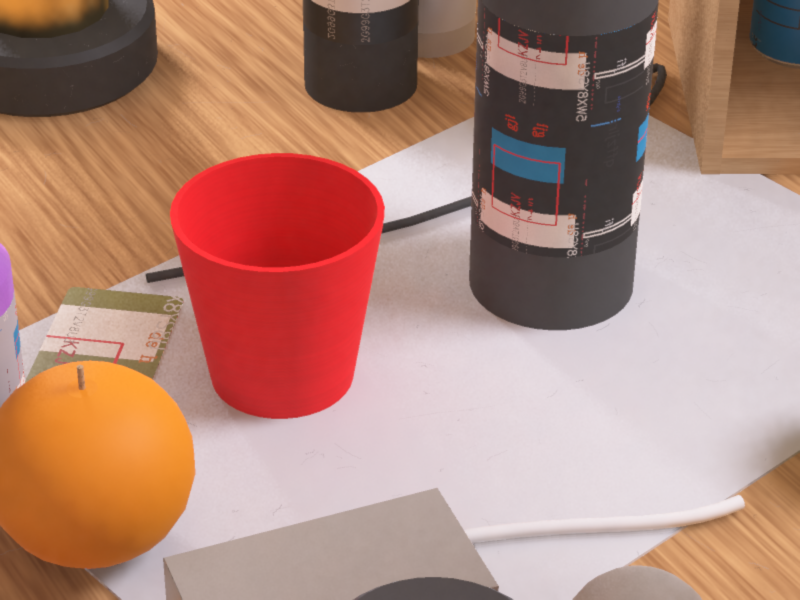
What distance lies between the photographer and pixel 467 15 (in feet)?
3.846

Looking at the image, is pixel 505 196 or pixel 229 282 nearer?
pixel 229 282

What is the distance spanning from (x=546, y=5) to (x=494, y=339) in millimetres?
164

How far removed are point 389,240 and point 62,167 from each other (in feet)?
0.576

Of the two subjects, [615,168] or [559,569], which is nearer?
[559,569]

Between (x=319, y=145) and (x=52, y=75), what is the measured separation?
14.0cm

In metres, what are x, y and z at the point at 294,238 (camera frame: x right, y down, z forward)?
(-0.046, -0.027, 0.947)

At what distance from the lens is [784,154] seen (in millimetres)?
1079

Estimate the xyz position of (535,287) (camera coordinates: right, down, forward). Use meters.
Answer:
(0.060, -0.006, 0.962)

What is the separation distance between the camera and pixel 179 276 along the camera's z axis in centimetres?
100.3

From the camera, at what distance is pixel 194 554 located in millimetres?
790

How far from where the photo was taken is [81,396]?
81.3 cm

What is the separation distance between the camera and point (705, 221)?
1047mm

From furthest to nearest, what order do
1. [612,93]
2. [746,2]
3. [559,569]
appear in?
1. [746,2]
2. [612,93]
3. [559,569]

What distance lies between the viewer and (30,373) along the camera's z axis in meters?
0.945

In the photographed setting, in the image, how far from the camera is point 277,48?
1.183 m

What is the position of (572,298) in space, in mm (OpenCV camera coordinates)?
(77, -1, 965)

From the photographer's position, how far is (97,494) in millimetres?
801

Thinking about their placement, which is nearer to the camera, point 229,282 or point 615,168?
point 229,282

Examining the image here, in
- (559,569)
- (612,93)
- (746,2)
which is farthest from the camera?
(746,2)

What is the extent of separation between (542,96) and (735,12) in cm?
16.5

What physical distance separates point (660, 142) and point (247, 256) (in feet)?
0.856

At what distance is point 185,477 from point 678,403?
0.229 metres
